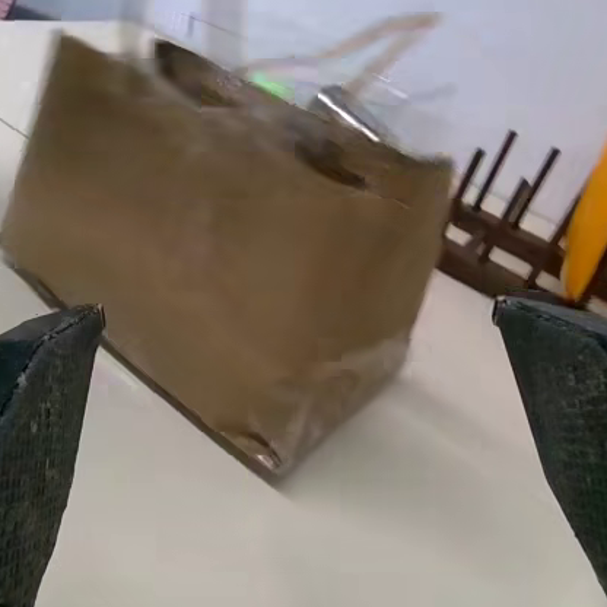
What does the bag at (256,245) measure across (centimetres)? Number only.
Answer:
14.0
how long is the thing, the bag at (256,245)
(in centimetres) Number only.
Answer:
22.1
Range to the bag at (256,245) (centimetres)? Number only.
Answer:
23.3
